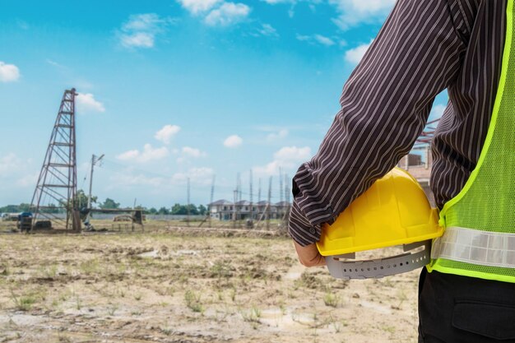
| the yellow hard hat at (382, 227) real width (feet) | 0.8 |
